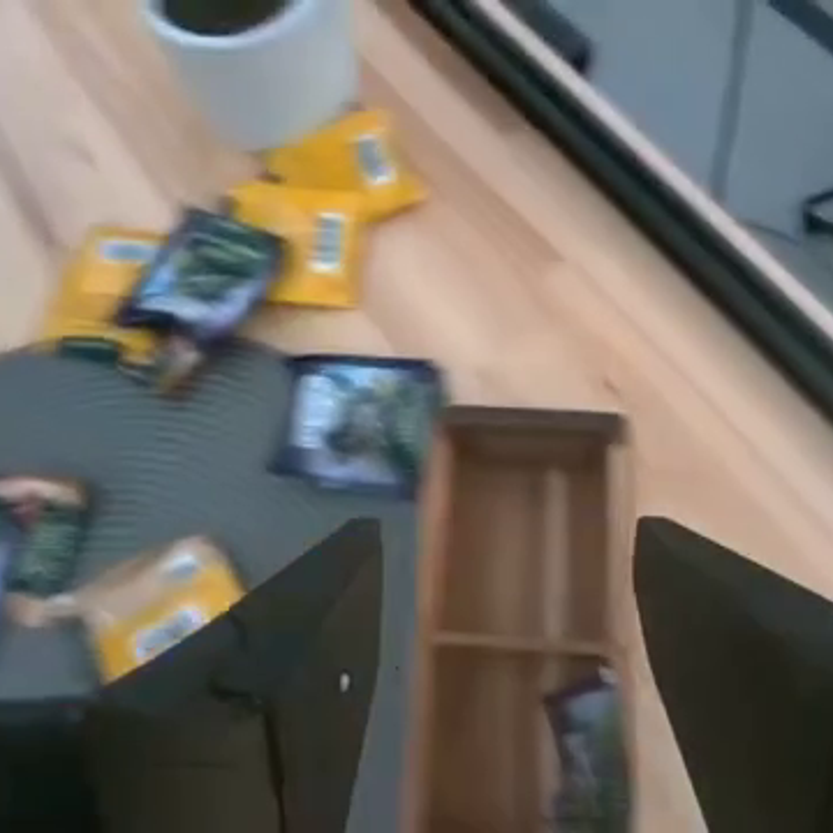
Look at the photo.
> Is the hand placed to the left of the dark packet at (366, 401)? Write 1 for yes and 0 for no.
0
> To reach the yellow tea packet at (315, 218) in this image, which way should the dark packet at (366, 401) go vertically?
Up.
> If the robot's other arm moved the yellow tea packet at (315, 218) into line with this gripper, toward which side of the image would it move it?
Right.
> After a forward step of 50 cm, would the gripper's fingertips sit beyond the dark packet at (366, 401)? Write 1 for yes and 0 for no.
1
